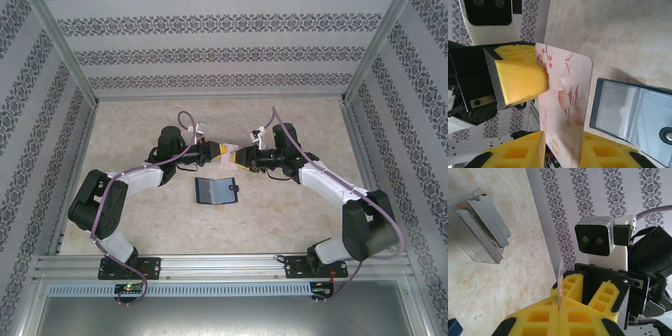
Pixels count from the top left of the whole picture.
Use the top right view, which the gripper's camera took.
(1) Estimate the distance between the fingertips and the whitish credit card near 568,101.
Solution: 1.2 in
